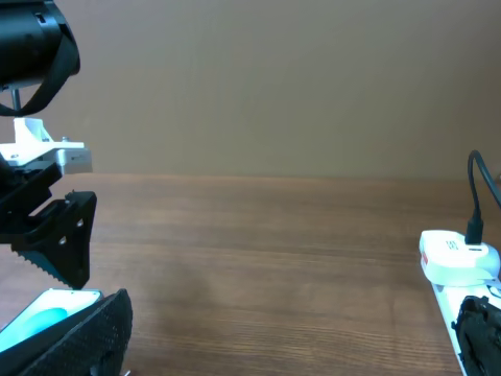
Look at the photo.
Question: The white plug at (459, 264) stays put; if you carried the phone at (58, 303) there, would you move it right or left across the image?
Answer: Right

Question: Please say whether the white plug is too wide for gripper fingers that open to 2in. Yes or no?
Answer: Yes

